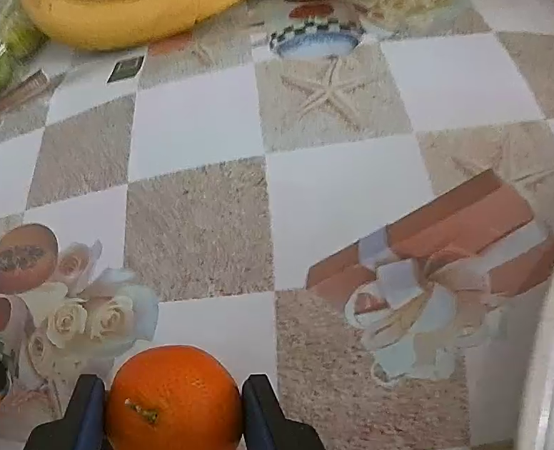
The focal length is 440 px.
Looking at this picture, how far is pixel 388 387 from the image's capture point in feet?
0.448

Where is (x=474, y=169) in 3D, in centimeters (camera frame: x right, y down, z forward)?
(8.2, -2.4, 16.7)

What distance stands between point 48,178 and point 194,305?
4.77 inches

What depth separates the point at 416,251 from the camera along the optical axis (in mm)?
157

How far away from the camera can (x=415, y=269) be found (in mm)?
154

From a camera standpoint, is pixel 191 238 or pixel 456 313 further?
pixel 191 238

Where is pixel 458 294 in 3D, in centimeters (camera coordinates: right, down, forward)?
(6.6, 2.2, 14.6)

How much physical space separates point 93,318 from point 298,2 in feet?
0.704

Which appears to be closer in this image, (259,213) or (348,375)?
(348,375)

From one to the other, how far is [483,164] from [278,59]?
0.373 feet

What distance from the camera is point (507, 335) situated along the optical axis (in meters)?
0.136

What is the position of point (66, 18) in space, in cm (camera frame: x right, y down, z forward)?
(-12.9, -14.2, 24.3)

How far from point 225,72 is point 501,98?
0.140m

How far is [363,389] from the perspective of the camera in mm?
138

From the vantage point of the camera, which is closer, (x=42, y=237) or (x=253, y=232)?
(x=253, y=232)

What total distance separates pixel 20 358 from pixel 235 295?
0.349ft

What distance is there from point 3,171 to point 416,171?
23.1cm

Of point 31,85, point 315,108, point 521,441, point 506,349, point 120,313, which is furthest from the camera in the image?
point 31,85

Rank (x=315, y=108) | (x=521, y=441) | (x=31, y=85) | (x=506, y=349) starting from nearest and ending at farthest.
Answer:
(x=521, y=441)
(x=506, y=349)
(x=315, y=108)
(x=31, y=85)

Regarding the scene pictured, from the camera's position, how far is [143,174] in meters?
0.200

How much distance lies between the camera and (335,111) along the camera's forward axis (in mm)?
194

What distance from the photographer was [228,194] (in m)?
0.185

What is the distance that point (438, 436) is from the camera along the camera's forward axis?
12.5cm
